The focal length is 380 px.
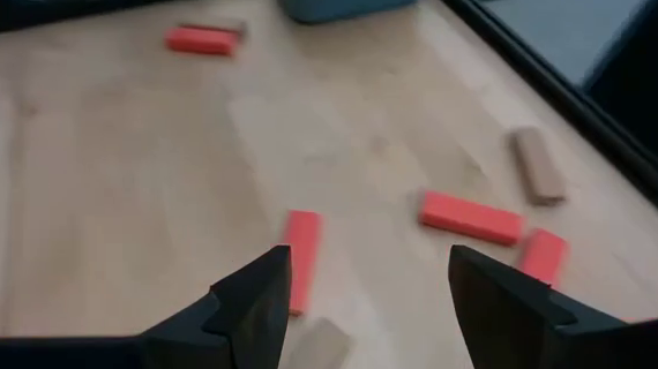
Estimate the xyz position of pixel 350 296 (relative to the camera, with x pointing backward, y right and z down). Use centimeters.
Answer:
(-26.1, 1.5, 7.9)

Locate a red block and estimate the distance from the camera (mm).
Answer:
(300, 243), 269 mm

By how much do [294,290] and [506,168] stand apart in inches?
8.39

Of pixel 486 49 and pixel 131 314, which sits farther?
pixel 486 49

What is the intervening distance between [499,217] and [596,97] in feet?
4.92

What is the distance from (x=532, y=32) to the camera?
1907mm

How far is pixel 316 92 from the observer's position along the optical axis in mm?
383

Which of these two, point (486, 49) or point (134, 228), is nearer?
point (134, 228)

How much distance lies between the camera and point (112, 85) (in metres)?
0.39

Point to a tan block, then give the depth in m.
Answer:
(315, 354), 0.234 m

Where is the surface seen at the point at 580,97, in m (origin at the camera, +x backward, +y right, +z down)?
(-0.356, 0.240, -0.083)

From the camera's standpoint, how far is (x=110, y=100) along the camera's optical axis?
1.227 ft

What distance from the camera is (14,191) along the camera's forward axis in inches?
12.15

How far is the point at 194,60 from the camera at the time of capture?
1.353 ft

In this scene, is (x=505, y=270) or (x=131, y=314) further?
(x=131, y=314)

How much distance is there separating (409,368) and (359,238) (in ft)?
0.32

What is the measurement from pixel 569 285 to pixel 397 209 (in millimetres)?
135

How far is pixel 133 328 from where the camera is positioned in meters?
0.25

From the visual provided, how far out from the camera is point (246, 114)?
0.36 m
